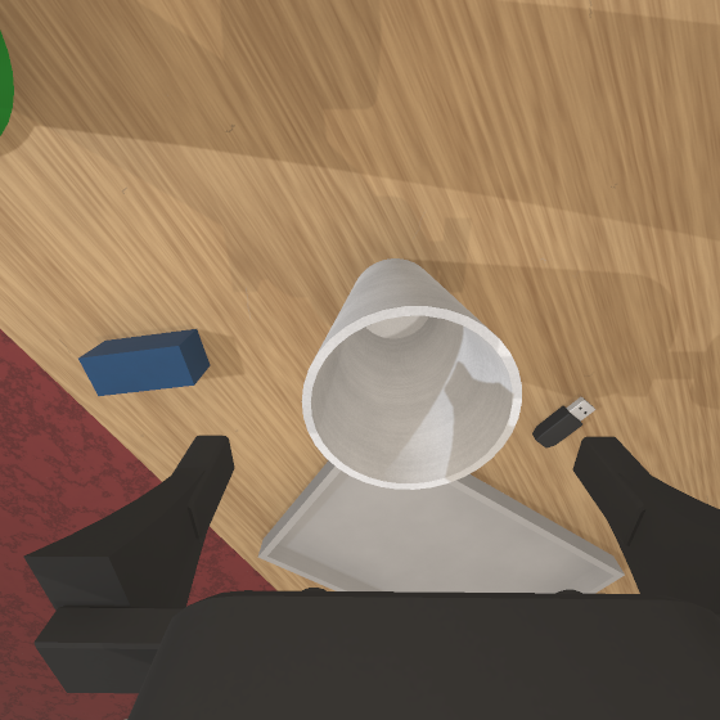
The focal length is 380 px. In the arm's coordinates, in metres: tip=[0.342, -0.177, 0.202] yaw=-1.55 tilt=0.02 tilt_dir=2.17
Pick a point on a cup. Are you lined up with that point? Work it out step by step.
Cup: pixel (409, 383)
Going straight down, the gripper lands at: (387, 299)
Offset right in the image ≈ 0.010 m
Offset up in the image ≈ -0.029 m
Image right, in the arm's axes = (cos(yaw), sin(yaw)) = (cos(-1.55), sin(-1.55)) = (0.021, -1.000)
Image up, in the arm's axes = (-sin(yaw), cos(yaw)) = (1.000, 0.021)
Move = offset right · image right + offset up · image up = 0.010 · (0.021, -1.000) + (-0.029) · (1.000, 0.021) = (-0.029, -0.011) m
New position = tip + move = (0.342, -0.177) + (-0.029, -0.011) = (0.313, -0.188) m
Length of the move = √((-0.029)² + (-0.011)²) = 0.031 m
Lined up (within 0.02 m)? 0.031 ≥ 0.02, so no
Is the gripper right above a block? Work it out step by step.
Block: pixel (145, 363)
Going straight down, the gripper lands at: (387, 299)
Offset right in the image ≈ -0.140 m
Offset up in the image ≈ -0.031 m
Image right, in the arm's axes = (cos(yaw), sin(yaw)) = (cos(-1.55), sin(-1.55)) = (0.021, -1.000)
Image up, in the arm's axes = (-sin(yaw), cos(yaw)) = (1.000, 0.021)
Move = offset right · image right + offset up · image up = -0.140 · (0.021, -1.000) + (-0.031) · (1.000, 0.021) = (-0.034, 0.139) m
New position = tip + move = (0.342, -0.177) + (-0.034, 0.139) = (0.308, -0.038) m
Length of the move = √((-0.034)² + 0.139²) = 0.143 m
Lined up (within 0.02 m)? 0.143 ≥ 0.02, so no
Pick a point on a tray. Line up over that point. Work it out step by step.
Tray: pixel (430, 540)
Going straight down, the gripper lands at: (387, 299)
Offset right in the image ≈ 0.040 m
Offset up in the image ≈ -0.208 m
Image right, in the arm's axes = (cos(yaw), sin(yaw)) = (cos(-1.55), sin(-1.55)) = (0.021, -1.000)
Image up, in the arm's axes = (-sin(yaw), cos(yaw)) = (1.000, 0.021)
Move = offset right · image right + offset up · image up = 0.040 · (0.021, -1.000) + (-0.208) · (1.000, 0.021) = (-0.207, -0.044) m
New position = tip + move = (0.342, -0.177) + (-0.207, -0.044) = (0.135, -0.221) m
Length of the move = √((-0.207)² + (-0.044)²) = 0.212 m
Already lined up (within 0.02 m)? 0.212 ≥ 0.02, so no
